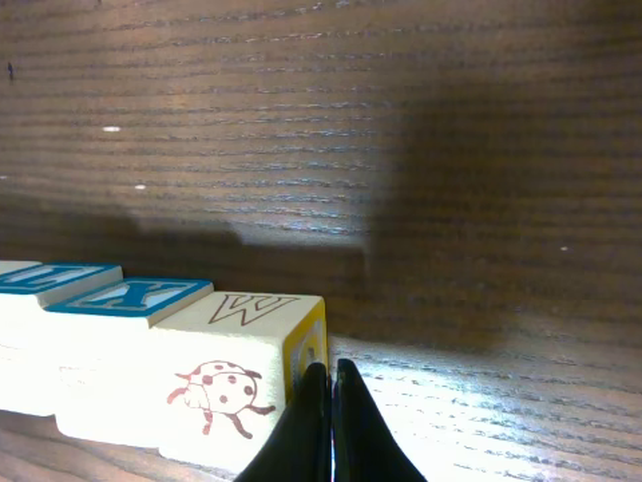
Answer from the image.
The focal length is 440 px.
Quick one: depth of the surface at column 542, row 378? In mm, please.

That's 98 mm.

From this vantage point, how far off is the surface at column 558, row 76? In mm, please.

It's about 86 mm away.

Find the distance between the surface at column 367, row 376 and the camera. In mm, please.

Somewhere near 109 mm.

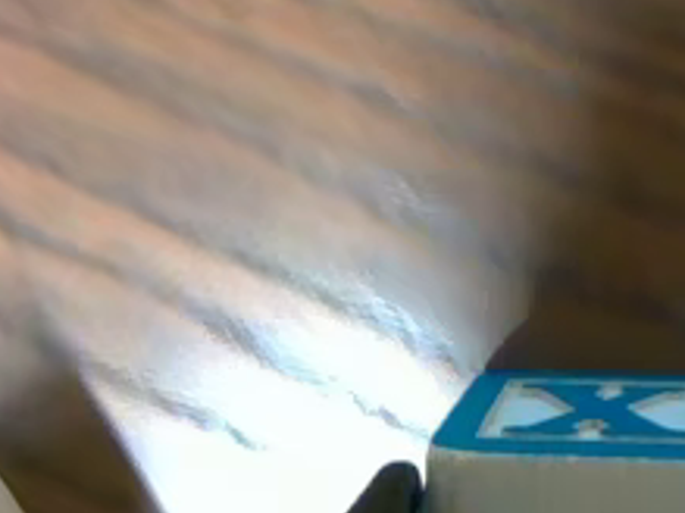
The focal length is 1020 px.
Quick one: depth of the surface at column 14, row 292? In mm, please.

That's 138 mm.

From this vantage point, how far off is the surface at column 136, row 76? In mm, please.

It's about 129 mm away.

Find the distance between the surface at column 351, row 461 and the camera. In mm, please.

Somewhere near 128 mm.

